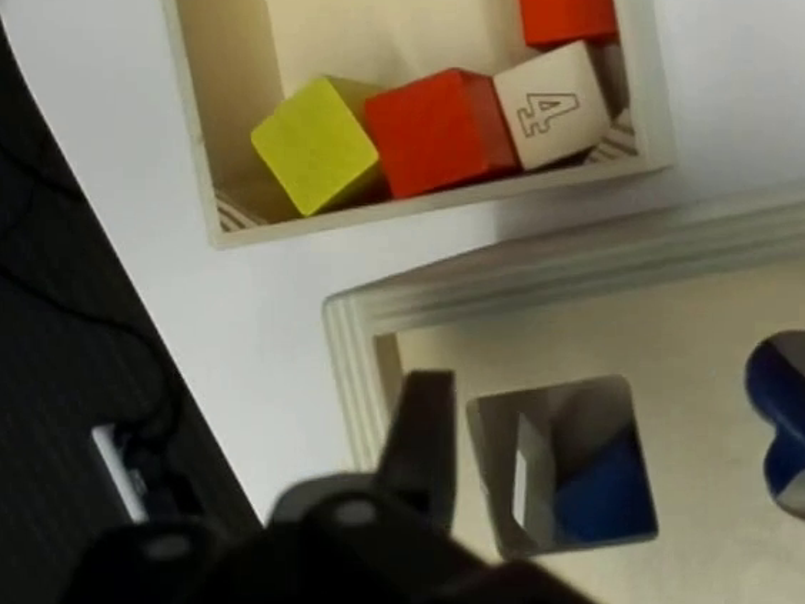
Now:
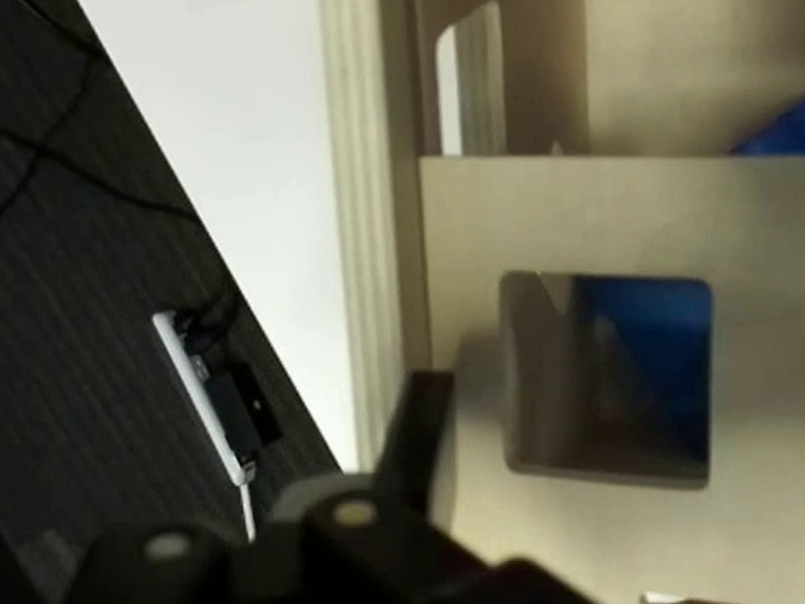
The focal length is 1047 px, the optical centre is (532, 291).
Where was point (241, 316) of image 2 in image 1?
[182, 430]
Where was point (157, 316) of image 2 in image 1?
[96, 429]
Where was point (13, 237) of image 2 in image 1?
out of view
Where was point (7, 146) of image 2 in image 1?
out of view
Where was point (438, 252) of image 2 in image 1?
hidden
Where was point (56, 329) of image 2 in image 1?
out of view
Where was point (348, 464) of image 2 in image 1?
out of view
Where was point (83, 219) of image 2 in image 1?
[23, 330]
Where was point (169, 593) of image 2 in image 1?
on the gripper
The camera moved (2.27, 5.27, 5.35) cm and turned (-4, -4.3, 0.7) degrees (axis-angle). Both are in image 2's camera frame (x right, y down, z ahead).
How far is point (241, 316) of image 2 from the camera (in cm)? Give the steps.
Same point in image 1: (182, 430)
Lens distortion: small
Corrected for the turn = (182, 430) rotated by (4, 4.3, -0.7) degrees = (271, 358)
Disparity in y = 358 - 316 = 42 px
Pixels from centre = 358 - 291 = 67 px
Depth = (focal length · move down - pixels from centre · move ahead) / disparity = (1047 · 5.27 - 67 · 5.35) / 42 = (5517.69 - 358.45) / 42 = 5159.24 / 42 = 122.8 cm
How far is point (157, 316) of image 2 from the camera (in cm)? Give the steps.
Same point in image 1: (96, 429)
Lens distortion: small
Corrected for the turn = (96, 429) rotated by (4, 4.3, -0.7) degrees = (189, 357)
Disparity in y = 357 - 316 = 41 px
Pixels from centre = 357 - 291 = 66 px
Depth = (focal length · move down - pixels from centre · move ahead) / disparity = (1047 · 5.27 - 66 · 5.35) / 41 = (5517.69 - 353.1) / 41 = 5164.59 / 41 = 126.0 cm
